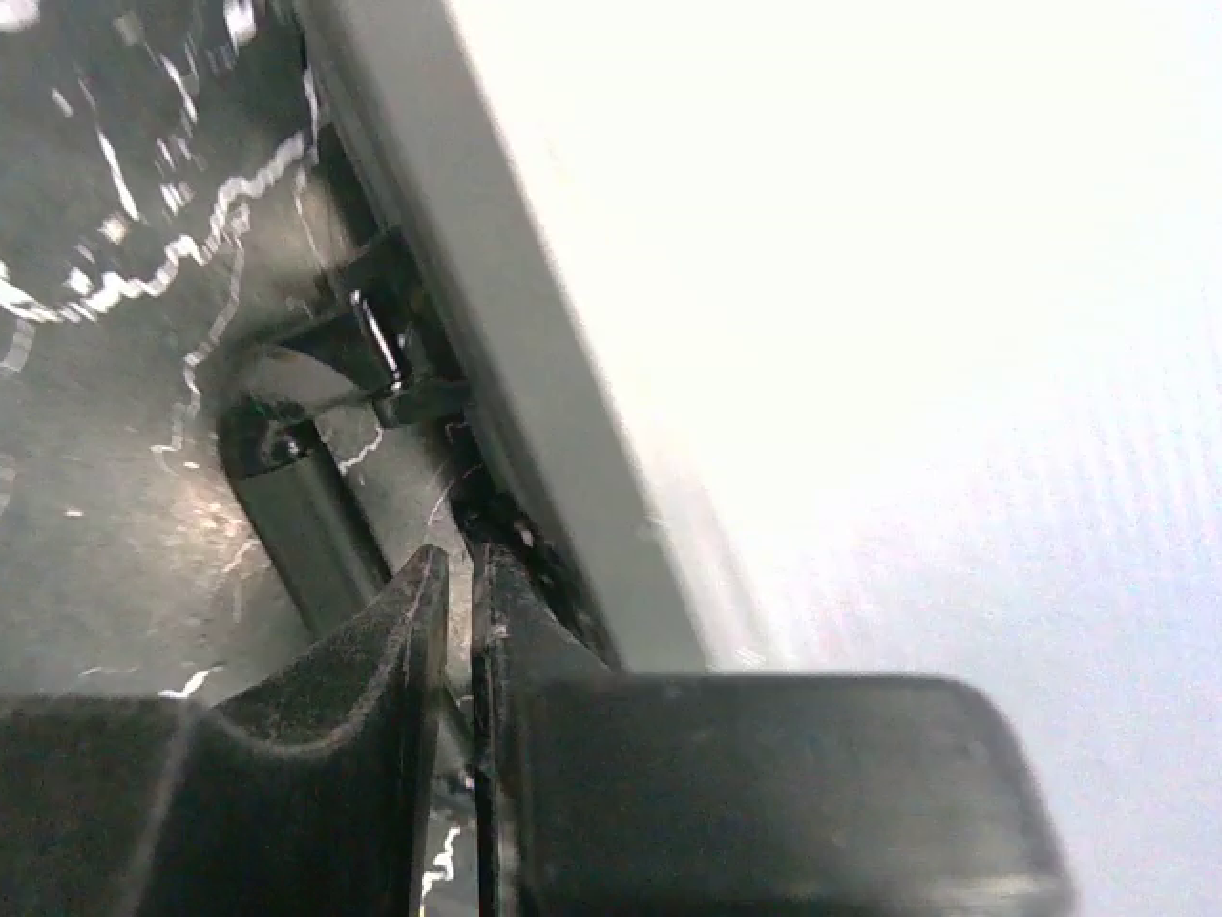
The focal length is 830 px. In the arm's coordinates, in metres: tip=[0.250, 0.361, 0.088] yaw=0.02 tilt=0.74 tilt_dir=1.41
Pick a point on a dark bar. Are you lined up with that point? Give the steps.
Dark bar: at (319, 516)
Spot straight below the gripper: (423, 495)
Gap right in the picture ≈ -0.026 m
Gap up in the picture ≈ 0.001 m
Picture right, in the arm's axes = (cos(yaw), sin(yaw)) = (cos(0.02), sin(0.02)) = (1.000, 0.020)
Picture up, in the arm's axes = (-sin(yaw), cos(yaw)) = (-0.020, 1.000)
Move = gap right × picture right + gap up × picture up = -0.026 × (1.000, 0.020) + 0.001 × (-0.020, 1.000) = (-0.026, 0.000) m
New position = tip + move = (0.250, 0.361) + (-0.026, 0.000) = (0.224, 0.361) m
Distance to move = √((-0.026)² + 0.000²) = 0.026 m
Lined up (within 0.02 m)? 0.026 ≥ 0.02, so no
